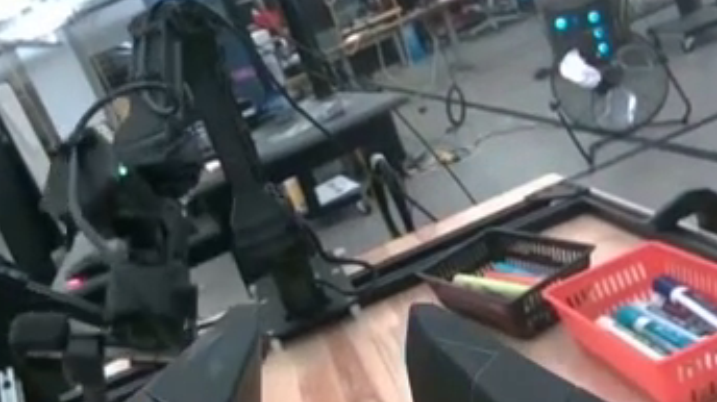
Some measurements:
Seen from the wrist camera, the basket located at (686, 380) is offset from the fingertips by 27 cm to the right.
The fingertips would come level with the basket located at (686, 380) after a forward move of 29 cm.
